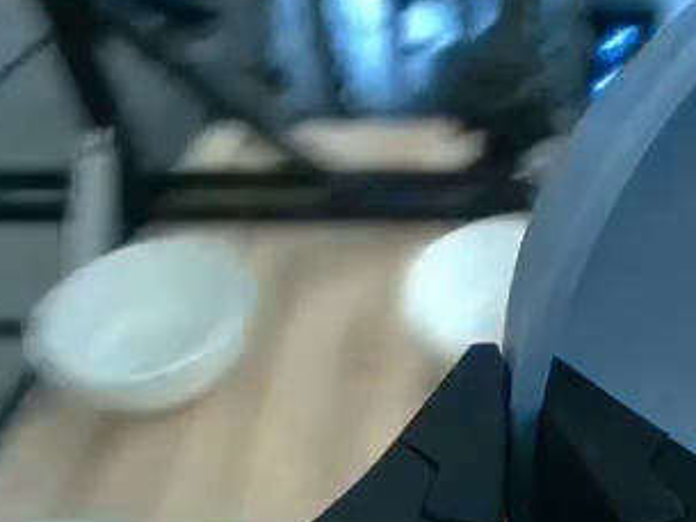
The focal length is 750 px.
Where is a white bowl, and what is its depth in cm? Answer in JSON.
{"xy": [135, 324], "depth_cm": 58.3}
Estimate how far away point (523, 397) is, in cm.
8.9
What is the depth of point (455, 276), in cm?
57.5
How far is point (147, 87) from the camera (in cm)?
70.7
